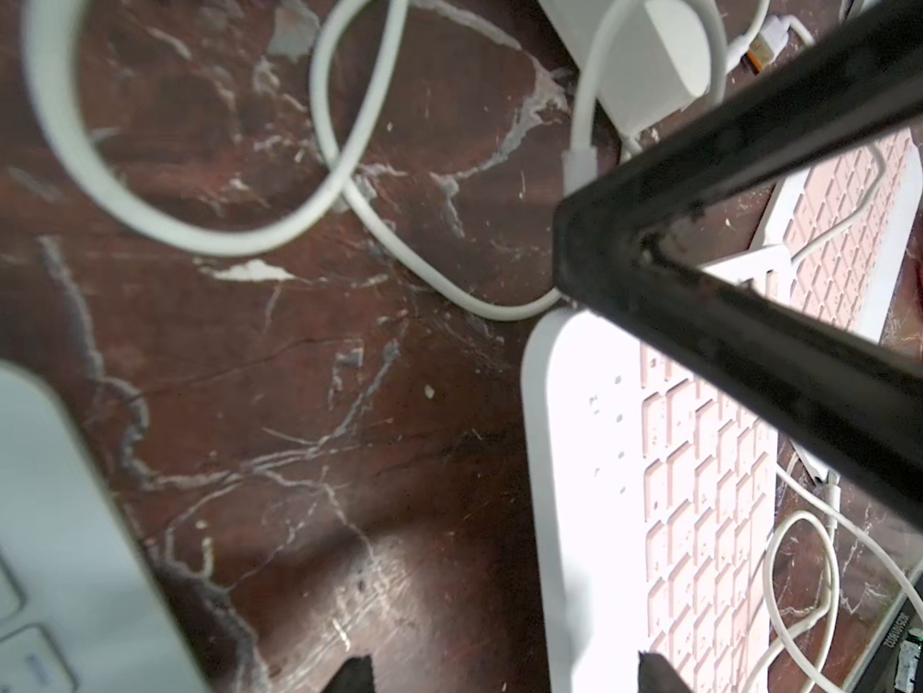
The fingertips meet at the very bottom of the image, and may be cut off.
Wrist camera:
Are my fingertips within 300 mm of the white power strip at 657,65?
yes
